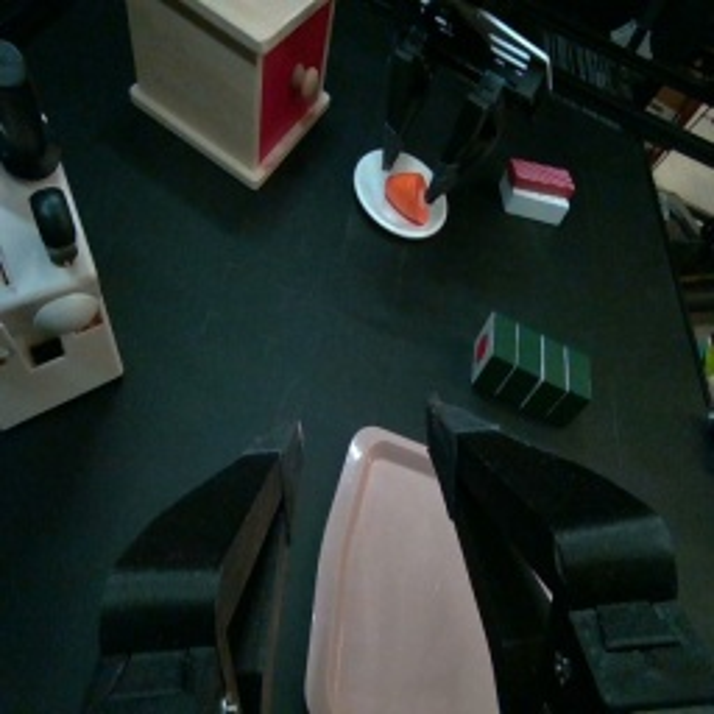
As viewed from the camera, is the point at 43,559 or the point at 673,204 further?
the point at 673,204

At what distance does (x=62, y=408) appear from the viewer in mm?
290

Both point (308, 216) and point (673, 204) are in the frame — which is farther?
point (673, 204)

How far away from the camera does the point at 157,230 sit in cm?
36.8

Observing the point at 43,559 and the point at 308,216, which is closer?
the point at 43,559

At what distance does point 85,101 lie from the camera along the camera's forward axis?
40.9 centimetres

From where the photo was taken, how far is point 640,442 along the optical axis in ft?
1.284

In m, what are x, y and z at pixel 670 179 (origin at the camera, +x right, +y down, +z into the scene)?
(0.869, -0.377, 1.203)

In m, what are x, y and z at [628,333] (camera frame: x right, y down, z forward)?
(0.279, -0.021, 0.447)

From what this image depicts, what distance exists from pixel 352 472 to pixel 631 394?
0.942 feet

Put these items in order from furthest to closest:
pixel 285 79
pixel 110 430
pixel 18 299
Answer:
pixel 285 79 > pixel 110 430 > pixel 18 299

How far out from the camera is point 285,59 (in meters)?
0.387

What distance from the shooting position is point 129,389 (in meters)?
0.306

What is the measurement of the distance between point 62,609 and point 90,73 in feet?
1.239

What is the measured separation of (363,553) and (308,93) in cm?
33.3

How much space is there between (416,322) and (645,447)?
0.733ft

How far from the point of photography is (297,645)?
26.5 centimetres

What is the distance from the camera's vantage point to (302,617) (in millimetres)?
272

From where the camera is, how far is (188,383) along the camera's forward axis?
31.8cm

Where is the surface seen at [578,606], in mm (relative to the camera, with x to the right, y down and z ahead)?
(36, 30, 71)

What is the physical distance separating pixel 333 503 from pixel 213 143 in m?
0.285

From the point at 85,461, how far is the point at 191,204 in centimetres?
18.8

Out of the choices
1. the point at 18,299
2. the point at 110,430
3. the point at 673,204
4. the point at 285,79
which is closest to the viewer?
the point at 18,299
